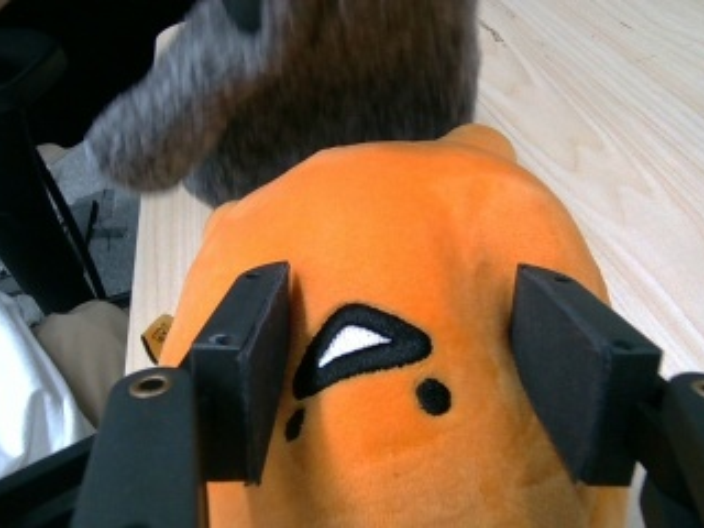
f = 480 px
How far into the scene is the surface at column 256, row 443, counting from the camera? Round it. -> approximately 7 centimeters
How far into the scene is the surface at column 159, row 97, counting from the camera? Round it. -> approximately 15 centimeters
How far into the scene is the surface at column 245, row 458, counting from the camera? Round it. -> approximately 7 centimeters
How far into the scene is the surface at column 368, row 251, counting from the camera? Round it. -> approximately 10 centimeters
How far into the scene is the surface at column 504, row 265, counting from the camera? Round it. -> approximately 10 centimeters
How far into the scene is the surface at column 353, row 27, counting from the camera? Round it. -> approximately 14 centimeters
